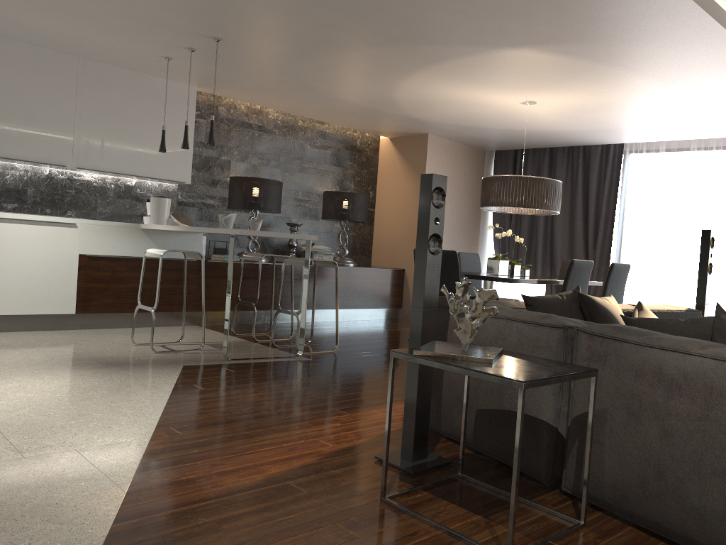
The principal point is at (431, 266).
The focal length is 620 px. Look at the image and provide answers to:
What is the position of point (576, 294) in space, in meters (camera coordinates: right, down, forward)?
(0.85, 0.16, 3.64)

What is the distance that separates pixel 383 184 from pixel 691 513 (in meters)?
7.26

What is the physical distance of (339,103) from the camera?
22.7 feet

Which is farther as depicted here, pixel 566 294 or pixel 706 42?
pixel 706 42

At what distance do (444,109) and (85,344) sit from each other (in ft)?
13.6

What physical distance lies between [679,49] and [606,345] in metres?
2.99

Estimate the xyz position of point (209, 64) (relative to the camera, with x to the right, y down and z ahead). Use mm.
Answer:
(-2030, -1847, 5706)

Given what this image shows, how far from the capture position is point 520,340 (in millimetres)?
2698

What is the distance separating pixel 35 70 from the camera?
5.53 metres

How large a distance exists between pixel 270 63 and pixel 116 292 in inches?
100

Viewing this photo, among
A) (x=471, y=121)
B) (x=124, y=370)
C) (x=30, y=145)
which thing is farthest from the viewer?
(x=471, y=121)

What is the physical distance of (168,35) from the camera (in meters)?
4.98

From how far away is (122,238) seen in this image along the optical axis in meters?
5.82

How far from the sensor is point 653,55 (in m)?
4.61

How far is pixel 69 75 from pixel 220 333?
2.74 metres

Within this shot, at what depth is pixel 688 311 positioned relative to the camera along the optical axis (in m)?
4.46

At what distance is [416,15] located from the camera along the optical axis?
4.16 m

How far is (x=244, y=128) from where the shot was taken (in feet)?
24.3

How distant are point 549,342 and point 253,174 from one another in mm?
5783

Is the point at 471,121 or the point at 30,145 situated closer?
the point at 30,145

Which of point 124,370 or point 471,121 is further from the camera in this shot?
point 471,121

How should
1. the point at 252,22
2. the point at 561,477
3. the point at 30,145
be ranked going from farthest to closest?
the point at 30,145
the point at 252,22
the point at 561,477

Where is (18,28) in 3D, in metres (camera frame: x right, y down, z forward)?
(-3.35, -1.93, 5.06)
